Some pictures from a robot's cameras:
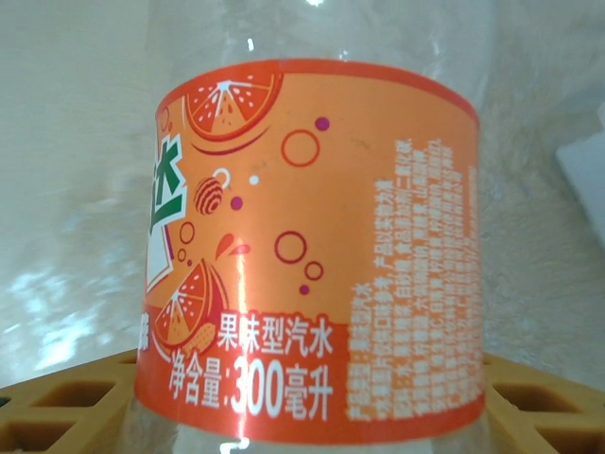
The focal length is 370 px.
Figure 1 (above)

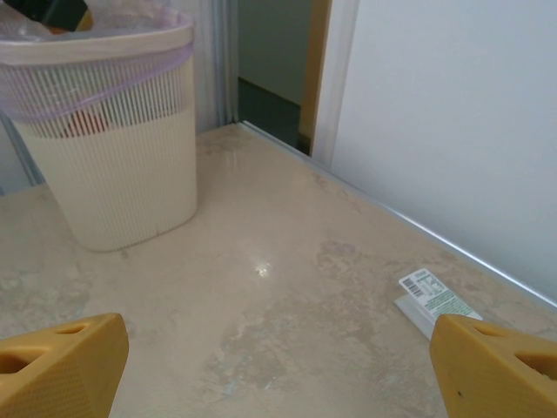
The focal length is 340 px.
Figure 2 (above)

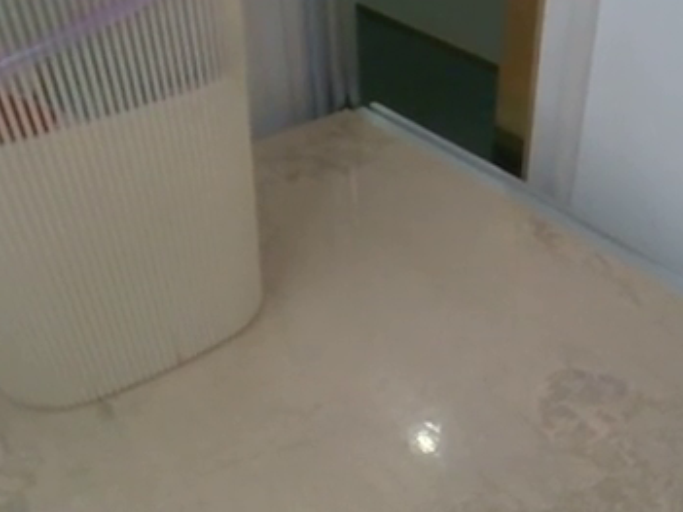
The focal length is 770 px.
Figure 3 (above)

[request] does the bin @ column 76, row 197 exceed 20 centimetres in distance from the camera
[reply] Yep.
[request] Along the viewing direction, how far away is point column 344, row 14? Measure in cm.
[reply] 88.9 centimetres.
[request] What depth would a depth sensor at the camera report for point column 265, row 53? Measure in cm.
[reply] 87.6 centimetres.
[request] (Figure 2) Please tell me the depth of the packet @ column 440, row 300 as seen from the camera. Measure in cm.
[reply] 43.0 centimetres.
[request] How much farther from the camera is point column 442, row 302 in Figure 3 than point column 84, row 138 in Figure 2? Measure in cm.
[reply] 21.2 centimetres.
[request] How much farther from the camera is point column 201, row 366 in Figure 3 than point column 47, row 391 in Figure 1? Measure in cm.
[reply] 49.7 centimetres.
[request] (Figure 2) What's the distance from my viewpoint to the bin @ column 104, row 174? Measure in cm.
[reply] 43.2 centimetres.
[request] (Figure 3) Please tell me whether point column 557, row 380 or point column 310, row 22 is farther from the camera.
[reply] Point column 310, row 22.
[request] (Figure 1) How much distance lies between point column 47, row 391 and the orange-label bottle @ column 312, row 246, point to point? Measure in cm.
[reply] 5.6 centimetres.
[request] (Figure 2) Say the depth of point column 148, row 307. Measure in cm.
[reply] 44.7 centimetres.
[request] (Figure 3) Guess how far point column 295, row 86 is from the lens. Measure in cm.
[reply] 91.0 centimetres.
